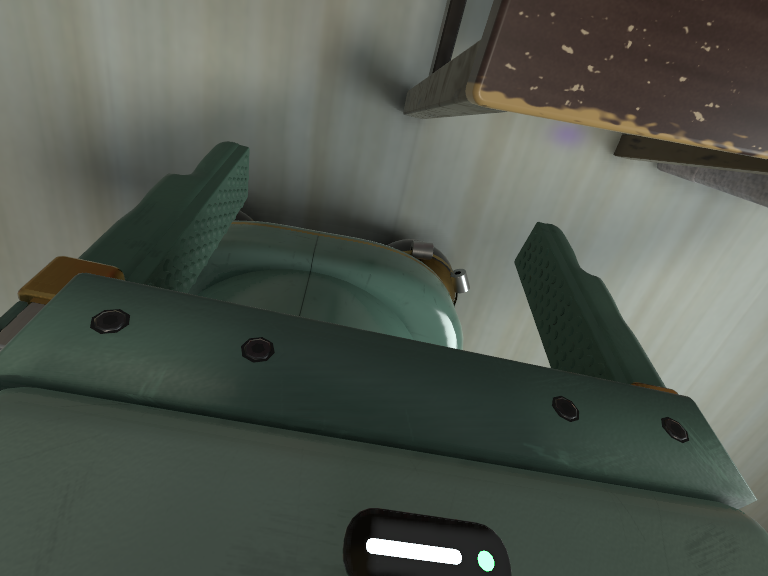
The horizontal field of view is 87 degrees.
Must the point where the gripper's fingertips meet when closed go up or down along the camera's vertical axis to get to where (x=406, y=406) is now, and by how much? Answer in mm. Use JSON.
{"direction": "down", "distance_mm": 47}

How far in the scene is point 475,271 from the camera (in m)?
0.79

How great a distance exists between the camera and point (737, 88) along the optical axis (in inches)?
8.82

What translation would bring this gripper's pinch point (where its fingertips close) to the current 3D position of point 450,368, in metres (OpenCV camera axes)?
(0.008, 0.043, -0.083)

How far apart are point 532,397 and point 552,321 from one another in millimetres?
65

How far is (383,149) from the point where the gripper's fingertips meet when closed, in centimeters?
56.2

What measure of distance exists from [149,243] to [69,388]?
46 millimetres

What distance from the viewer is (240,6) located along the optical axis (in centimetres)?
57.1

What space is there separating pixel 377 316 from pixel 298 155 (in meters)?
0.35

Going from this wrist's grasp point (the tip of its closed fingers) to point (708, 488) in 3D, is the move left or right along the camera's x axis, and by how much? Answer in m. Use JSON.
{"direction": "right", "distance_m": 0.046}

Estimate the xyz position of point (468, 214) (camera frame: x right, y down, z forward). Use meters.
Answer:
(0.155, -0.135, 0.736)

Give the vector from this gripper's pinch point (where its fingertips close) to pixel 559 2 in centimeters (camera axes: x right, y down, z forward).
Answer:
(8.4, -11.3, 5.1)

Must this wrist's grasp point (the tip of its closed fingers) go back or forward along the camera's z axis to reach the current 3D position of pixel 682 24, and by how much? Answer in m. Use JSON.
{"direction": "forward", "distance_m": 0.058}

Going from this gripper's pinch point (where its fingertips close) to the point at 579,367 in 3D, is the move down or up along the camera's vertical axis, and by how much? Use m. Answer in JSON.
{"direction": "down", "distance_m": 0.051}

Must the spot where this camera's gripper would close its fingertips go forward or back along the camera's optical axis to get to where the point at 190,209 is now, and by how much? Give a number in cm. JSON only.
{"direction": "back", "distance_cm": 4.7}

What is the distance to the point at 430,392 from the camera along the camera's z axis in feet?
0.20

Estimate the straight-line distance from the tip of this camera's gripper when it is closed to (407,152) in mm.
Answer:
566

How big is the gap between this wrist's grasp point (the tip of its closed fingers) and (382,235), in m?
0.60

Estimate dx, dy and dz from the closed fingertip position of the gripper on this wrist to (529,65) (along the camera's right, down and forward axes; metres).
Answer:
(0.074, -0.089, 0.064)

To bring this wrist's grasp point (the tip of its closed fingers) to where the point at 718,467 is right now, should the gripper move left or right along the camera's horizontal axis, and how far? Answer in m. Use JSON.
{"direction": "right", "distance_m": 0.051}
